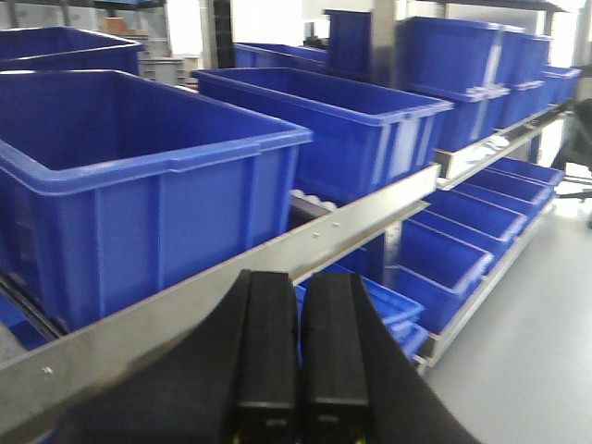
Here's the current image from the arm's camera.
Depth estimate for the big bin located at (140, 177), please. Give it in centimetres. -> 44.0 centimetres.
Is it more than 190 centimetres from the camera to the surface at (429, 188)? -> Nope.
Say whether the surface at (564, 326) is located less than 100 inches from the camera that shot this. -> Yep.
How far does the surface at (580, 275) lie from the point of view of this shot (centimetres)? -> 195.0 centimetres.
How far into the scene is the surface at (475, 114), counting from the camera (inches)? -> 48.2 inches.
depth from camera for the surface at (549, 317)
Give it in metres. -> 1.650 metres.
